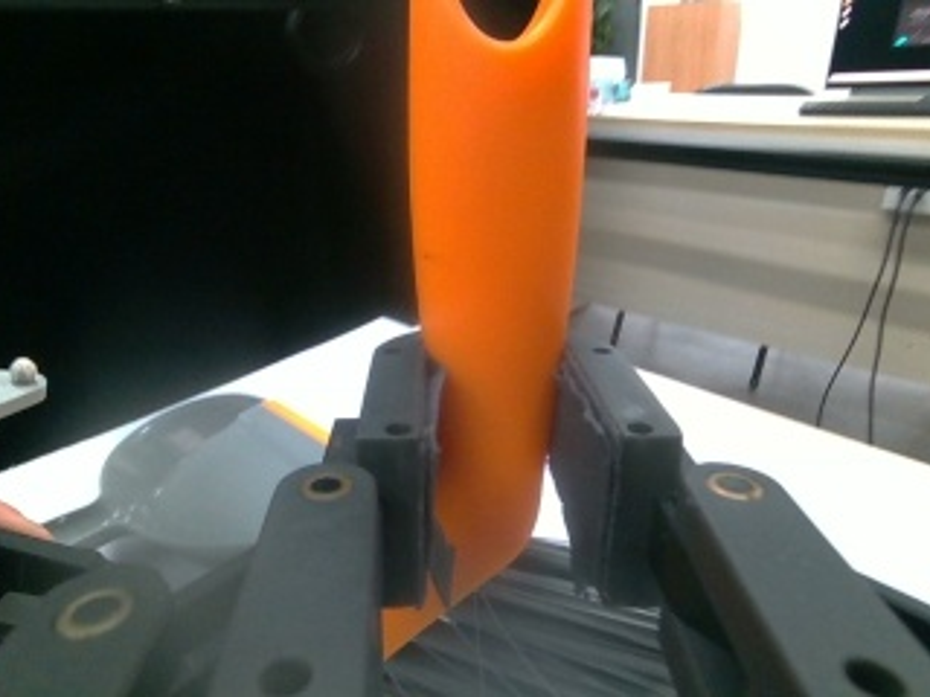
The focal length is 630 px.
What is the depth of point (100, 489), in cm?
34.2
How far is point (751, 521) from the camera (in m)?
0.063
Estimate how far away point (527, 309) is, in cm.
8.7
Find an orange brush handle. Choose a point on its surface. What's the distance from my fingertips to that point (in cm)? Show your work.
Where the fingertips would meet: at (484, 384), depth ≈ 11.2 cm
Orange brush handle: at (498, 91), depth ≈ 7.7 cm
Forward = object depth - fingertip depth = 7.7 - 11.2 = -3.5 cm
Right of the fingertips ≈ -0.1 cm
Down from the fingertips ≈ -3.8 cm
Distance = √(forward² + right² + down²) = √((-3.5)² + (-0.1)² + (-3.8)²) = 5.2 cm
